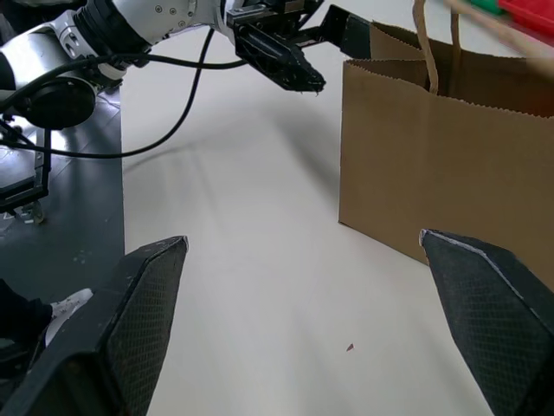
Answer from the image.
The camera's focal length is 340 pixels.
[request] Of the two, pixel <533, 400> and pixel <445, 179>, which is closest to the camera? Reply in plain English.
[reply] That's pixel <533, 400>.
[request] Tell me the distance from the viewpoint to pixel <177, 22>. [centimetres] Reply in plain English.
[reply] 29.1 centimetres, roughly.
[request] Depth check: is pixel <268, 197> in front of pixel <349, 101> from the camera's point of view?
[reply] no
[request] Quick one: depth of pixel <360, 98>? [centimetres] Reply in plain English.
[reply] Approximately 20.6 centimetres.
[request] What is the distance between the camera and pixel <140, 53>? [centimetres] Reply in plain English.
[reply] 30.8 centimetres, roughly.
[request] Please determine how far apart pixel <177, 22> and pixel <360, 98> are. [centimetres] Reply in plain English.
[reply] ~18.5 centimetres
